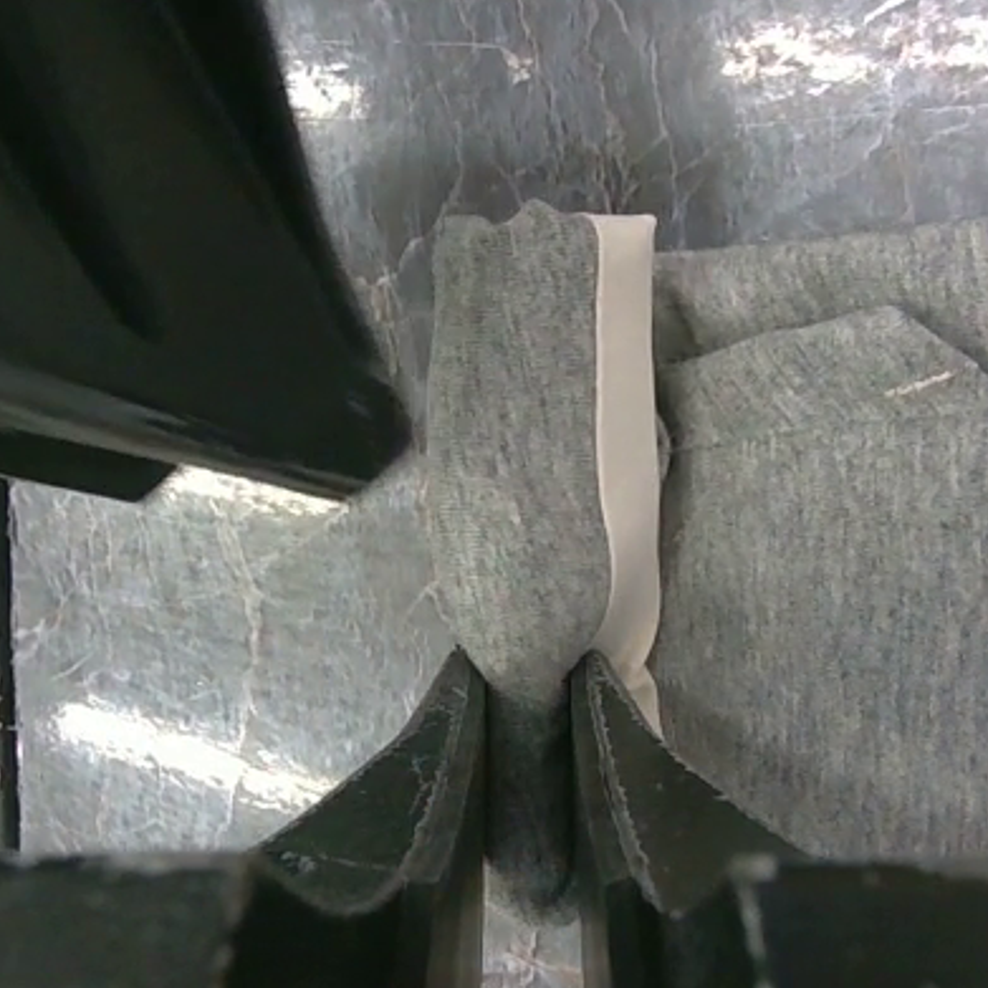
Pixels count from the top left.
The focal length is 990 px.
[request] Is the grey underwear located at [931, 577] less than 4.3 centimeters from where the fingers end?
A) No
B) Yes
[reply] A
